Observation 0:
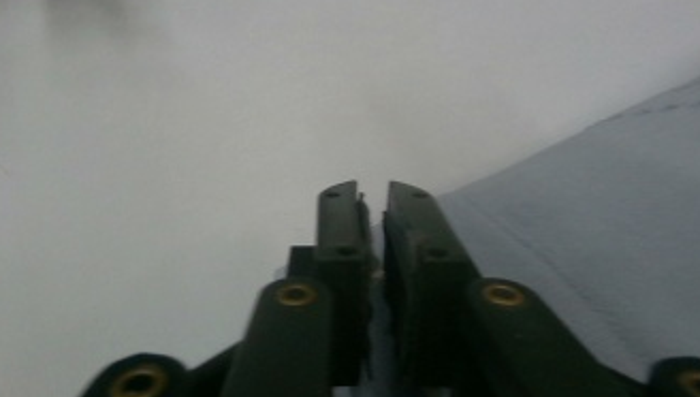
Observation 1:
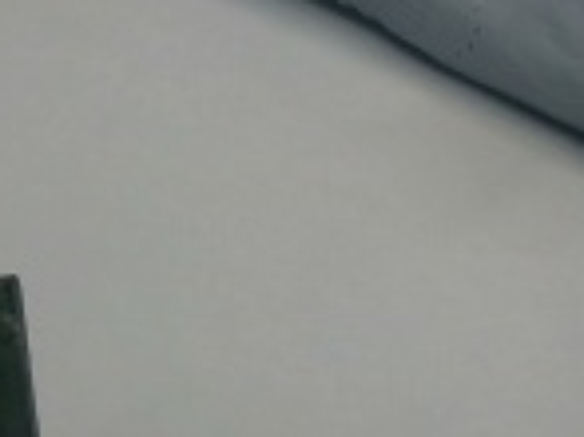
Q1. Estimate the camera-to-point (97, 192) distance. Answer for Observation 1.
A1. 23.7 centimeters

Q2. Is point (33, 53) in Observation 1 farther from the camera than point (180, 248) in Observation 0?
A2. yes

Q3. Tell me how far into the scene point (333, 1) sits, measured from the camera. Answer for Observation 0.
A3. 22.0 centimeters

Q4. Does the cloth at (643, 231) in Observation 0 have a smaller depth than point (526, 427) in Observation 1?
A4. yes

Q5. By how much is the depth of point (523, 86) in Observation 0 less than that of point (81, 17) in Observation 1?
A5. 13.0 centimeters

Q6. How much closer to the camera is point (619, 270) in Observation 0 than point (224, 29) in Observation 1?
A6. 19.7 centimeters

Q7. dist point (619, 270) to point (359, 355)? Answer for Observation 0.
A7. 8.0 centimeters

